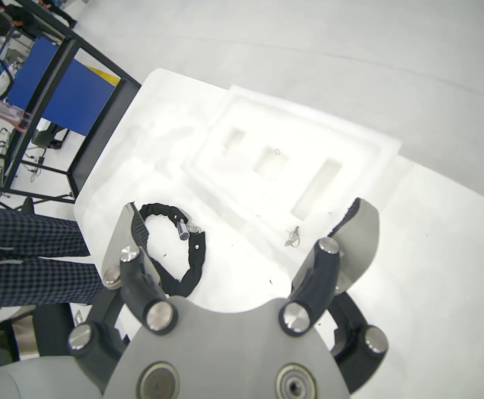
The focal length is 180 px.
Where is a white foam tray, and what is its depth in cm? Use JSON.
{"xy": [278, 164], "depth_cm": 29.3}
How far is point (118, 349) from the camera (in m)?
0.065
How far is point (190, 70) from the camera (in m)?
1.467
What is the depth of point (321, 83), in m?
0.945
